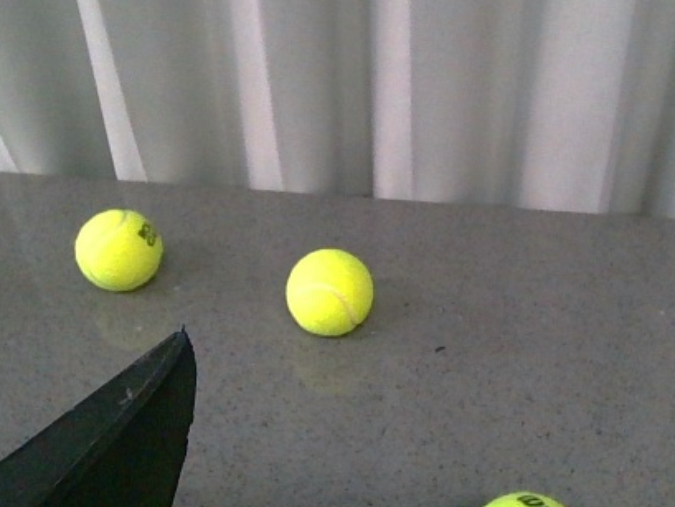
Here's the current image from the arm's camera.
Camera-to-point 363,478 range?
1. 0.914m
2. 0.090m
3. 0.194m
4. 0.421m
4.
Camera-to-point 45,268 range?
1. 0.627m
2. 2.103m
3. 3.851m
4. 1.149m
1.
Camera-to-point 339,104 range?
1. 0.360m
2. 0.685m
2.
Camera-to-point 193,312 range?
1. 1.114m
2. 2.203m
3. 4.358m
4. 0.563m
4.
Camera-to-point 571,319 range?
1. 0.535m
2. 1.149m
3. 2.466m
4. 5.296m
1.
